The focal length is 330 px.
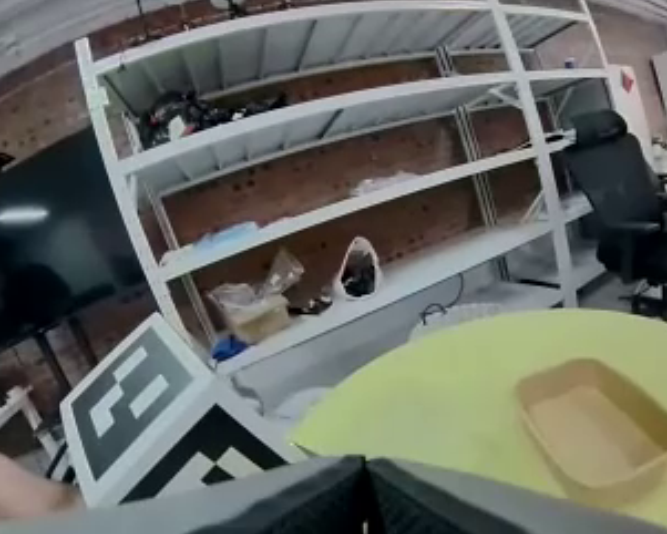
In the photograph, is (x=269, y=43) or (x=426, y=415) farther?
(x=269, y=43)

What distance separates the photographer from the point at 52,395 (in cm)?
156.5

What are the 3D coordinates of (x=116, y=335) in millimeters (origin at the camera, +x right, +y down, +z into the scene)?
(-1229, 369, 1705)

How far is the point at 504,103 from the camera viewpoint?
7.414ft

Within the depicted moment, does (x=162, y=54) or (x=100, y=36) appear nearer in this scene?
(x=162, y=54)

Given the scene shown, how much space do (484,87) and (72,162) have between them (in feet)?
6.643

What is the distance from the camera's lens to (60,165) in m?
1.190

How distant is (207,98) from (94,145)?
0.727 m

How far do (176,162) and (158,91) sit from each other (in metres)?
0.483

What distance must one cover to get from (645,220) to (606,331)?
1.470m

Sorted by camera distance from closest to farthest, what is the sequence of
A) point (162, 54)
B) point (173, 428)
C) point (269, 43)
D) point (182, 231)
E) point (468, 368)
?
point (173, 428)
point (468, 368)
point (162, 54)
point (269, 43)
point (182, 231)

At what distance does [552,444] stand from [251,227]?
1197 mm

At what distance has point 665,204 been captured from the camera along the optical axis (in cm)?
133.1

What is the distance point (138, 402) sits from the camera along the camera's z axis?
111mm

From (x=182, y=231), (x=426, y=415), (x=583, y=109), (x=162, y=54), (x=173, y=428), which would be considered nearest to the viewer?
(x=173, y=428)

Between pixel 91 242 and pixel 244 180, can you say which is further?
pixel 244 180

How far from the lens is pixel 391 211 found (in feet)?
6.943

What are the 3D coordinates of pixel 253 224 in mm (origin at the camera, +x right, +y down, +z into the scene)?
(-310, -165, 1293)

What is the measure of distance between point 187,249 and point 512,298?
1856 mm

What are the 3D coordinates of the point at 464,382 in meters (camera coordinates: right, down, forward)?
(0.190, 0.167, 0.448)

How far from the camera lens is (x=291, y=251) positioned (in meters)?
1.969

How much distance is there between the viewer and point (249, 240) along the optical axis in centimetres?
125.8

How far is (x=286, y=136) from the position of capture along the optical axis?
5.241 ft
